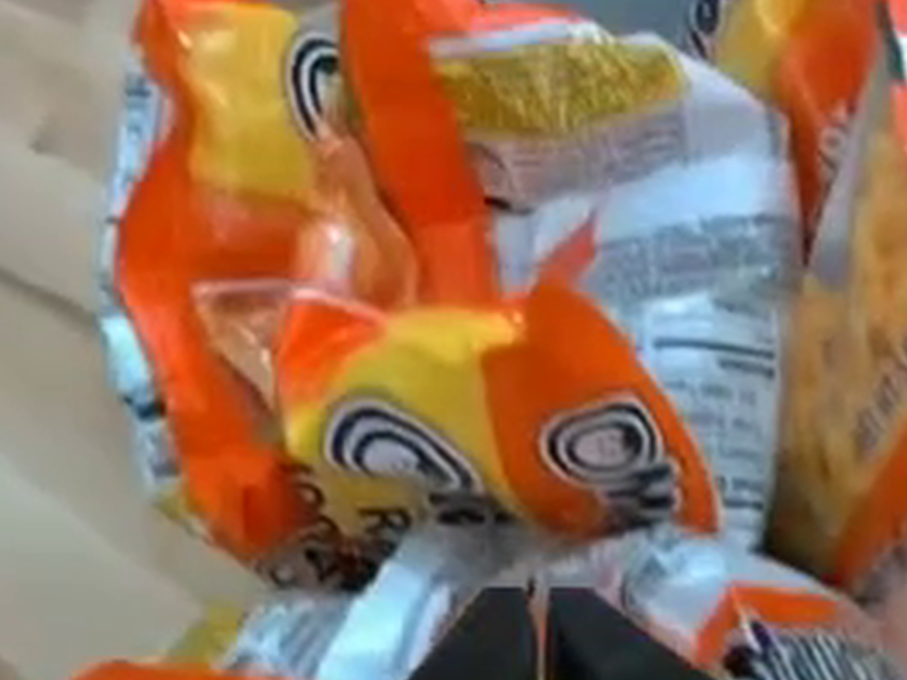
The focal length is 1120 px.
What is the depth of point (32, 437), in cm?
32.5
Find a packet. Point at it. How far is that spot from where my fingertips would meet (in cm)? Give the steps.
Where the fingertips would meet: pixel (557, 653), depth ~ 10.9 cm
Packet: pixel (582, 173), depth ~ 16.4 cm
Forward = object depth - fingertip depth = 16.4 - 10.9 = 5.5 cm
Right of the fingertips ~ 0.9 cm
Down from the fingertips ~ -6.1 cm
Straight-line distance = sqrt(forward**2 + right**2 + down**2) = sqrt(5.5**2 + 0.9**2 + (-6.1)**2) = 8.3 cm
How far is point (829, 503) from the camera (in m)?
0.148
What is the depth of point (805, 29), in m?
0.160
